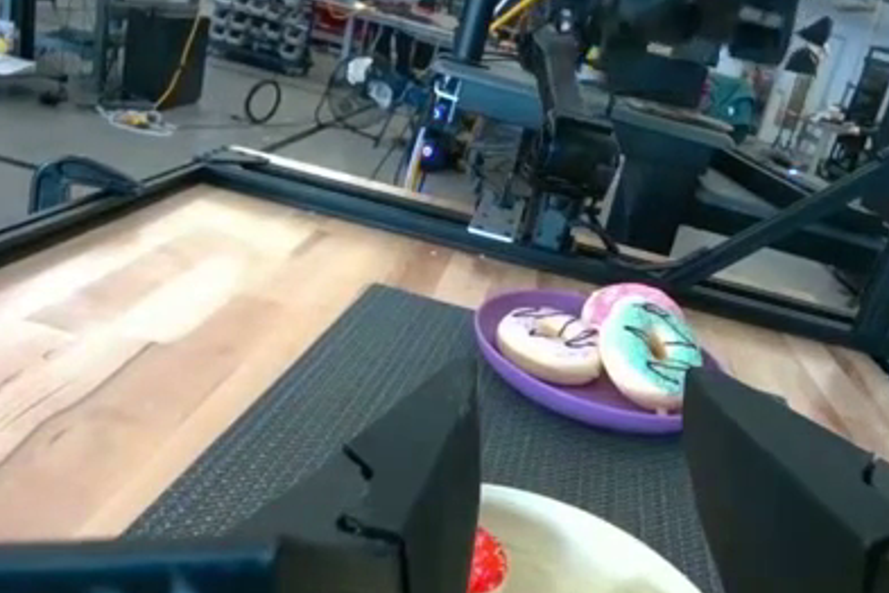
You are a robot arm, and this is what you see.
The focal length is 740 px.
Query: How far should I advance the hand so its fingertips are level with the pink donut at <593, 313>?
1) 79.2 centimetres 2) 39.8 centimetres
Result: 2)
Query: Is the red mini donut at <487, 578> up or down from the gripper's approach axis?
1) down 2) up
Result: 1)
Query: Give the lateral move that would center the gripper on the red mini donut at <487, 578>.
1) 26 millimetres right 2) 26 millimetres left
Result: 2)
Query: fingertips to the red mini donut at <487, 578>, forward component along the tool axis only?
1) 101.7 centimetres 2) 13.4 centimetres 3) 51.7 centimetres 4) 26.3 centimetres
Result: 2)
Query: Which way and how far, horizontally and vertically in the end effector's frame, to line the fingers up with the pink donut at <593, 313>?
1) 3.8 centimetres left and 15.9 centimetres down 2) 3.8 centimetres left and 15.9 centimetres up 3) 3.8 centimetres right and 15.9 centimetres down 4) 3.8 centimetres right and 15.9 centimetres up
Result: 3)
